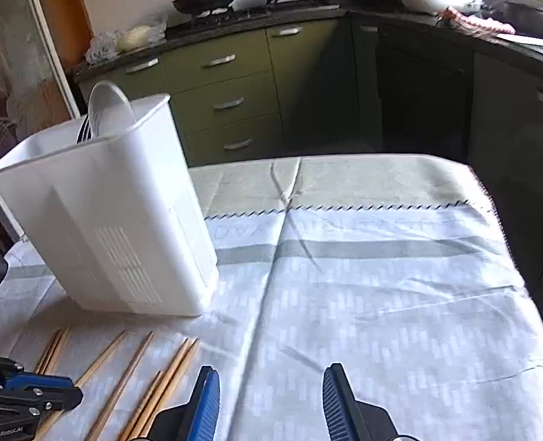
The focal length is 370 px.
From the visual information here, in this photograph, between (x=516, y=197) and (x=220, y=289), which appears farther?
(x=516, y=197)

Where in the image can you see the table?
(389, 313)

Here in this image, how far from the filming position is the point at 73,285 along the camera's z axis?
0.276 meters

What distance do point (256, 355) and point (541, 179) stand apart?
80.0 centimetres

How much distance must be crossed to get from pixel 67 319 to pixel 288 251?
0.700 ft

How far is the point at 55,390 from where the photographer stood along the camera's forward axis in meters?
0.200

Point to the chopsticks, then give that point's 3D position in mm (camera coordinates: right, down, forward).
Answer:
(115, 395), at (-111, 120, 223)

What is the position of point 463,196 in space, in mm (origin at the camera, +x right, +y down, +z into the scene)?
(195, -31, 343)

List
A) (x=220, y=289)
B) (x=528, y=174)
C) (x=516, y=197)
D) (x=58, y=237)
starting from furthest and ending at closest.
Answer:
(x=516, y=197) → (x=528, y=174) → (x=220, y=289) → (x=58, y=237)

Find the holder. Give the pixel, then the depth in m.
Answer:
[113, 229], 0.223 m

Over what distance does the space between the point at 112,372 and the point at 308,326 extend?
151 mm

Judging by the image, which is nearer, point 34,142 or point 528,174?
point 34,142

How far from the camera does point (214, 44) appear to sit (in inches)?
58.86

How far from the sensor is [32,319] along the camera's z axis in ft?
1.006

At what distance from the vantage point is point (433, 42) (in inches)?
37.69

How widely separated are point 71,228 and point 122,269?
0.048 meters

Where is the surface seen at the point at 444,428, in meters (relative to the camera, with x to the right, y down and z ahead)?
(0.101, 0.114, 0.171)

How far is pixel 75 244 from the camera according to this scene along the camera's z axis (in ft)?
0.787

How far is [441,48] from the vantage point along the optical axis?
0.933 m

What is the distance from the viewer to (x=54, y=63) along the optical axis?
126.7 cm
